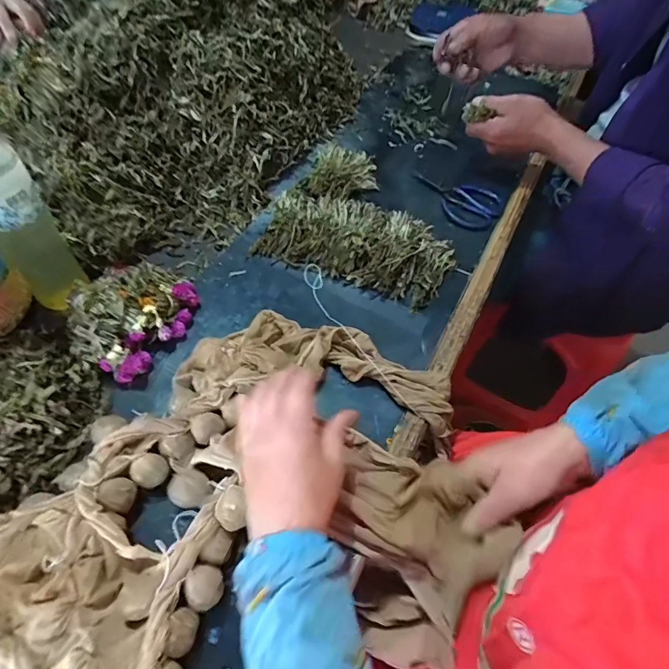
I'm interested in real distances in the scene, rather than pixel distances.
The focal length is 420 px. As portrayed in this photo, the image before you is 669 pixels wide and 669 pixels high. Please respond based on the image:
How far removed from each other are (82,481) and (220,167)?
46.2 cm

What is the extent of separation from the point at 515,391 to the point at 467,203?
51.2 centimetres

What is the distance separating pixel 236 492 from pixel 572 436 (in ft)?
0.952

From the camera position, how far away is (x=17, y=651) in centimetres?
29.6

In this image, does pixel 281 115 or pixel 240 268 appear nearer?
pixel 240 268

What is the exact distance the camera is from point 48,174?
55.5 centimetres

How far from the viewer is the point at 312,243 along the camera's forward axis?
0.570 metres

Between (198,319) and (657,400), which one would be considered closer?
(657,400)

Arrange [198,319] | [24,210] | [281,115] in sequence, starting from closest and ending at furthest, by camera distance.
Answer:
[24,210], [198,319], [281,115]

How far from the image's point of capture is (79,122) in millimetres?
560

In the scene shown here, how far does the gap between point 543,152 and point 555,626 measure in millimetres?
642

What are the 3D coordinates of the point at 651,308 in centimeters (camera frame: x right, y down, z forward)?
(52.3, -4.2, 71.1)

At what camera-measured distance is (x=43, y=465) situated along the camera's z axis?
39.3 centimetres

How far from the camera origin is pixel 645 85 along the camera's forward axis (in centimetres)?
53.5

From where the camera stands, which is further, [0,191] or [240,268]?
[240,268]

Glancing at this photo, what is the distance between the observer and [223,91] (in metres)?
0.605

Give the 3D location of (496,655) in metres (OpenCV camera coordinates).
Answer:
(0.117, 0.231, 0.303)

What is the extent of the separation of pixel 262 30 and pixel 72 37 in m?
0.271

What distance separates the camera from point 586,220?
1.923 feet

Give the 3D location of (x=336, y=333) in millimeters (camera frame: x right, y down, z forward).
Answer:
(2, -1, 491)

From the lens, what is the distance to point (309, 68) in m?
0.700

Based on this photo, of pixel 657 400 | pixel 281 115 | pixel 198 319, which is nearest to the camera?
pixel 657 400

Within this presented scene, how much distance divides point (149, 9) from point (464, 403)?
38.33 inches
